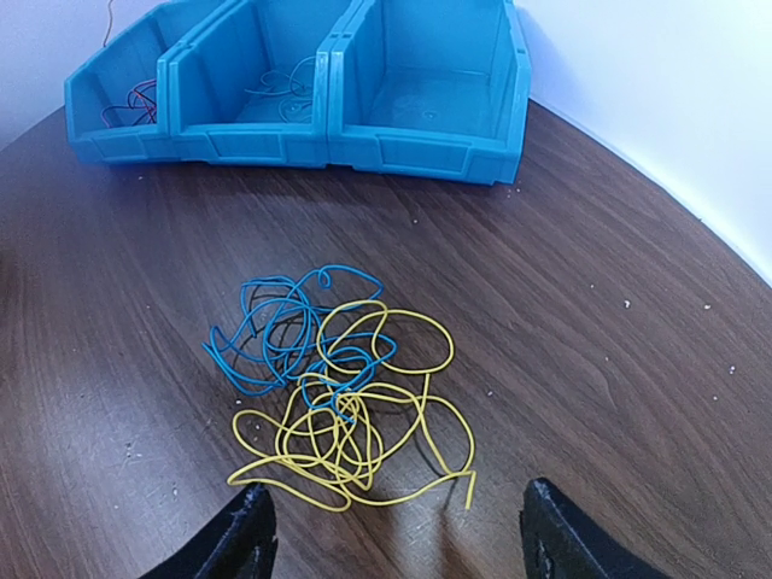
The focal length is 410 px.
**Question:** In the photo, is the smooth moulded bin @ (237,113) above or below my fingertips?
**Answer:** above

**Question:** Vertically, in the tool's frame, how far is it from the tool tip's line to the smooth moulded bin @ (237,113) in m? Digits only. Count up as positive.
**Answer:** 0.101

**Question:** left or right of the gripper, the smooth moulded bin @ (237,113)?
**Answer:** left

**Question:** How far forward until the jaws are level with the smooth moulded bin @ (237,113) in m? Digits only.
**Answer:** 0.391

